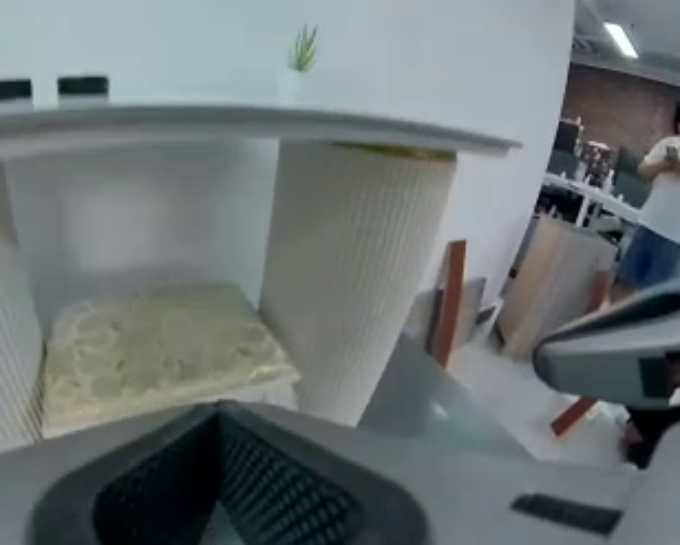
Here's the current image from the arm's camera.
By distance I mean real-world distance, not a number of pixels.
From the point at <206, 246> to the point at <312, 129> it is 22.9 inches.
From the viewpoint of this photo, the stool at <155, 343> is 16.2 inches away.
From where the picture was taken, the point at <502, 204> is about 58.6 inches away.
Looking at the point at <206, 246> and the point at <190, 82>, the camera sits closer to the point at <190, 82>.
The z-distance from the camera to the point at <312, 129> is 9.8 inches.
The point at <126, 65> has a depth from the camera of 18.3 inches.
Looking through the camera, the point at <451, 301> is about 57.2 inches away.
A string stretched from the stool at <155, 343> to the point at <36, 404> would measure 7.3 inches.
